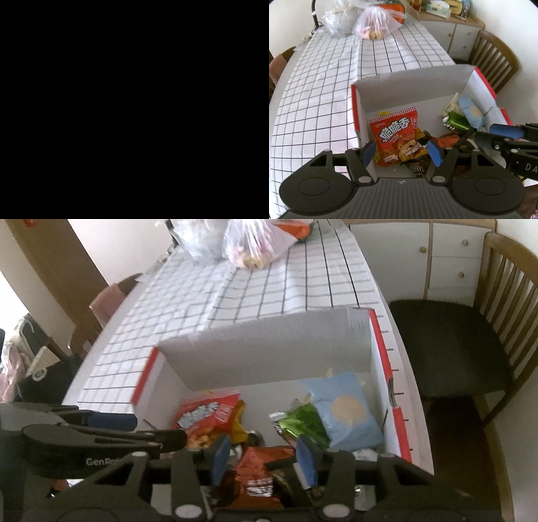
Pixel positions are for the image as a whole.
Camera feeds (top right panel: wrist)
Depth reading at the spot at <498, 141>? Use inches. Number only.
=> 4.1
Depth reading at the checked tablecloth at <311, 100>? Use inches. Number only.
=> 12.4
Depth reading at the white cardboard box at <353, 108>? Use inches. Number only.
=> 7.5
